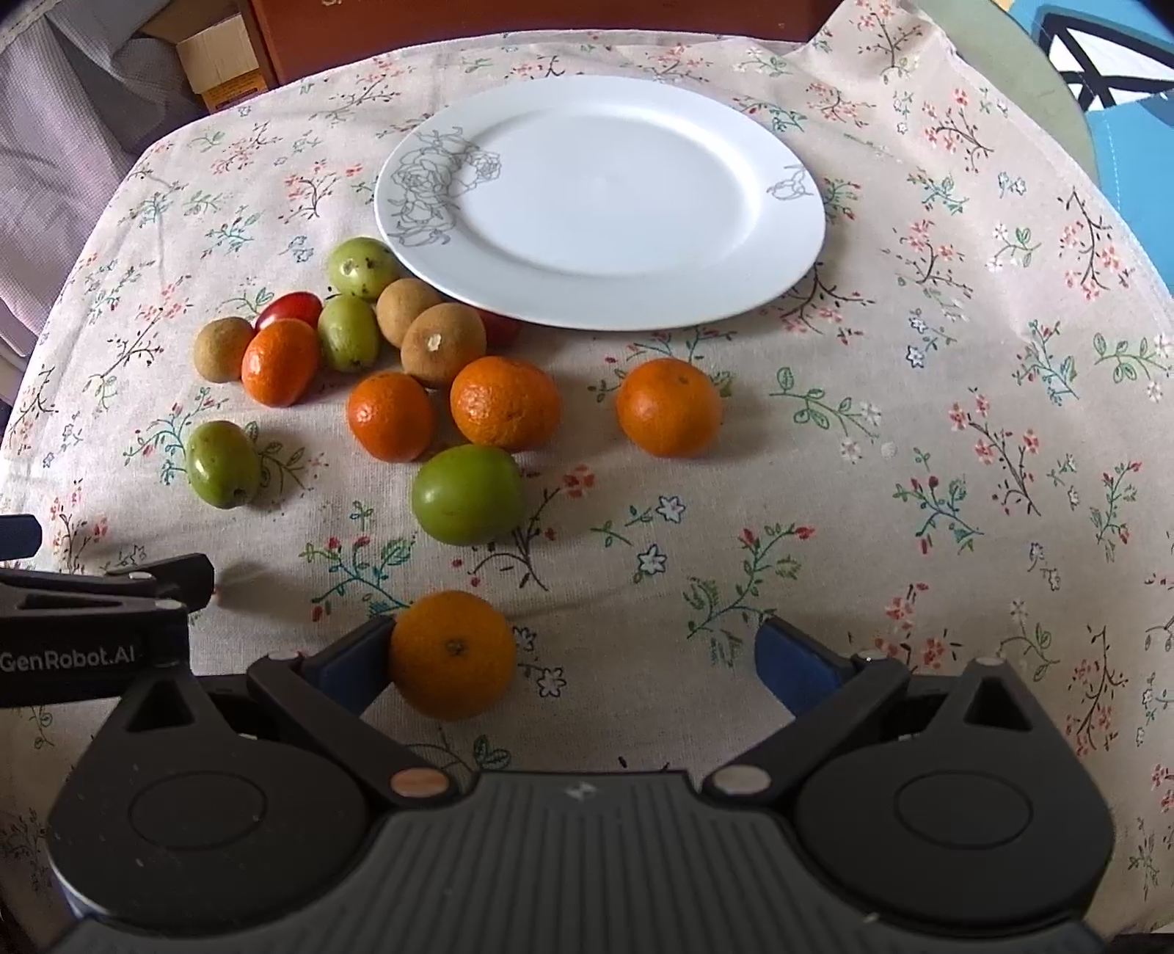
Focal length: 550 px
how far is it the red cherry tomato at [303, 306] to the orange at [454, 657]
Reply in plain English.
That's roughly 6.1 in.

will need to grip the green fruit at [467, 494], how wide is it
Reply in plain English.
roughly 1.3 in

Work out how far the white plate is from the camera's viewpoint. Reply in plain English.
About 8.7 in.

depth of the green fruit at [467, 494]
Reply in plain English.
Around 5.8 in.

